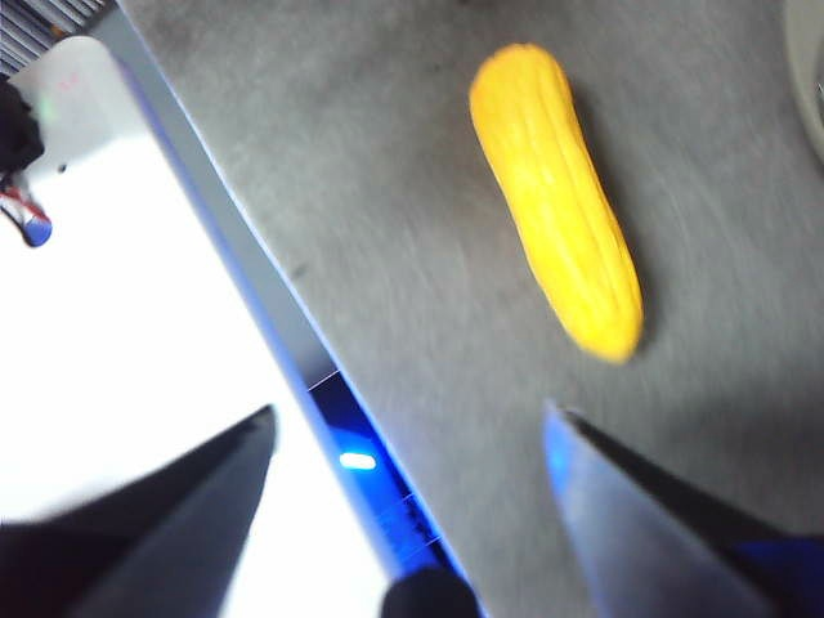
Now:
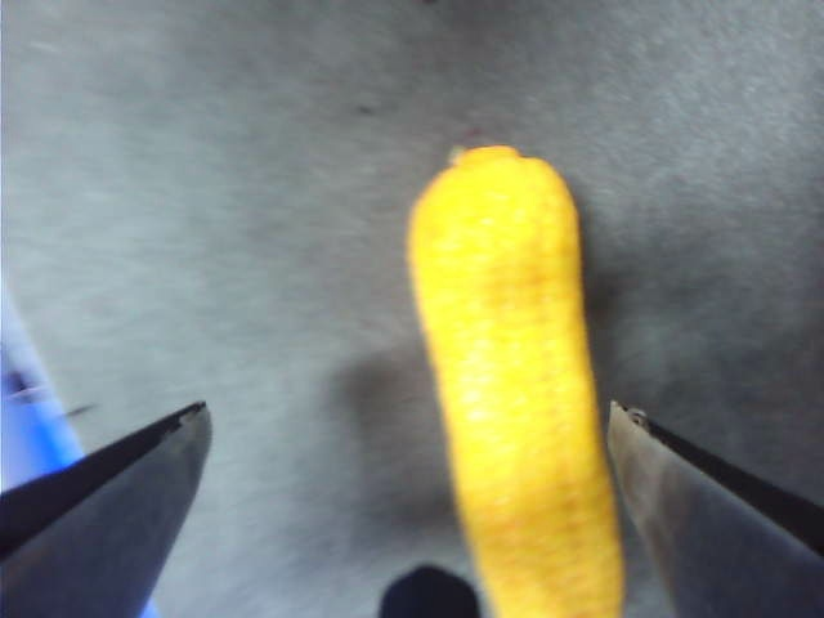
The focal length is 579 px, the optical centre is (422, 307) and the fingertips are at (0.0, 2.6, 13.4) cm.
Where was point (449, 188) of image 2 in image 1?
[486, 75]
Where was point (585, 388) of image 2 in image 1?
[592, 177]
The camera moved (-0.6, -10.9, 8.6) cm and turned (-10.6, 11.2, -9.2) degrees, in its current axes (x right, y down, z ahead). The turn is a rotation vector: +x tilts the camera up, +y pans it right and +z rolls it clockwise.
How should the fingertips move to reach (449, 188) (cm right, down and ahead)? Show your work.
In image 1: (486, 75)
Lens distortion: small
With the camera's turn undone = (486, 75) rotated by (10.6, -11.2, 9.2) degrees = (422, -52)
Disparity in y = -52 - 188 = -240 px
Pixels from centre = -52 - 307 = -359 px
Depth = (focal length * move down - pixels from centre * move ahead) / disparity = (579 * (-10.9) - (-359) * 8.6) / (-240) = (-6311.1 - (-3087.4)) / (-240) = -3223.7 / (-240) = 13.4 cm
Right of the camera = (x - centre x) * depth / focal length = (449 - 422) * 13.4 / 579 = 0.6 cm
Down from the camera = (y - centre y) * depth / focal length = (188 - 307) * 13.4 / 579 = -2.8 cm
Offset = (right, down, depth) - fingertips = (0.6, -2.8, 13.4) - (0.0, 2.6, 13.4) = (0.6, -5.4, 0.0) cm
Between the fingers? no
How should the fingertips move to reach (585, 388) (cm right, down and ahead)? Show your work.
In image 1: (592, 177)
Lens distortion: small
With the camera's turn undone = (592, 177) rotated by (10.6, -11.2, 9.2) degrees = (508, 88)
Disparity in y = 88 - 388 = -300 px
Pixels from centre = 88 - 307 = -219 px
Depth = (focal length * move down - pixels from centre * move ahead) / disparity = (579 * (-10.9) - (-219) * 8.6) / (-300) = (-6311.1 - (-1883.4)) / (-300) = -4427.7 / (-300) = 14.8 cm
Right of the camera = (x - centre x) * depth / focal length = (585 - 422) * 14.8 / 579 = 4.2 cm
Down from the camera = (y - centre y) * depth / focal length = (388 - 307) * 14.8 / 579 = 2.1 cm
Offset = (right, down, depth) - fingertips = (4.2, 2.1, 14.8) - (0.0, 2.6, 13.4) = (4.2, -0.5, 1.4) cm
Between the fingers? no
